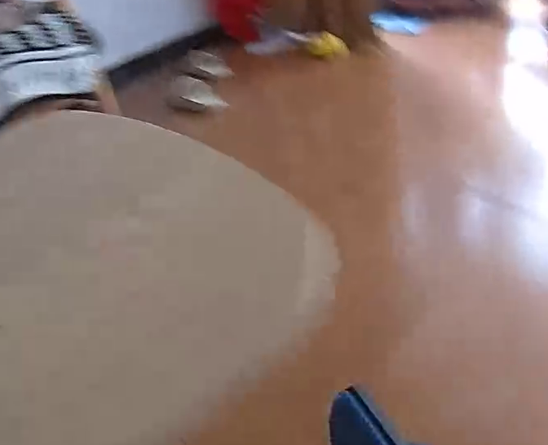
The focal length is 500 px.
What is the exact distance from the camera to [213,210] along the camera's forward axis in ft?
1.06

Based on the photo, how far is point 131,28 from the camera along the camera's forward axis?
6.665 feet

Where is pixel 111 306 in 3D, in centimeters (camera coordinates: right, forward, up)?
(-8.8, 26.1, -4.6)

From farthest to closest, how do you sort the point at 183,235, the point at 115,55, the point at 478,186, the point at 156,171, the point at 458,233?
the point at 115,55, the point at 478,186, the point at 458,233, the point at 156,171, the point at 183,235

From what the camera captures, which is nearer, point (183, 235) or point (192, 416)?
point (192, 416)

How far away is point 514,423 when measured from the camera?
61.2cm

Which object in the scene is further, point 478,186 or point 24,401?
point 478,186

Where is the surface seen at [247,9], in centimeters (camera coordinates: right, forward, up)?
(-7.5, 218.5, 98.4)

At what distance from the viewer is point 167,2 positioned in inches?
83.28

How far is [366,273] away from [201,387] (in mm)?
725

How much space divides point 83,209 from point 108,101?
1120mm

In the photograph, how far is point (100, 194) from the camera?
0.37 m

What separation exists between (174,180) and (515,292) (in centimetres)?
69.0

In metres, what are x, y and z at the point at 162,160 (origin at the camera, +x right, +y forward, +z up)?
(-0.089, 0.399, 0.051)

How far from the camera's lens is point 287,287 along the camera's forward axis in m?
0.25

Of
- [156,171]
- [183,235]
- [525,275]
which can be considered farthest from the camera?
[525,275]

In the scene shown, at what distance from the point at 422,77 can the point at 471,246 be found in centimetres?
86.9

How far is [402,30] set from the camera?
206.7 centimetres

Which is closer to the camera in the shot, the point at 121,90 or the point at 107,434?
the point at 107,434

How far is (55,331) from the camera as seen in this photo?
0.25m

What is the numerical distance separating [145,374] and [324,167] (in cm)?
105.1

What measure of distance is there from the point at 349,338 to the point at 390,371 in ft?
0.31

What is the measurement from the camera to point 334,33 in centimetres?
195.6
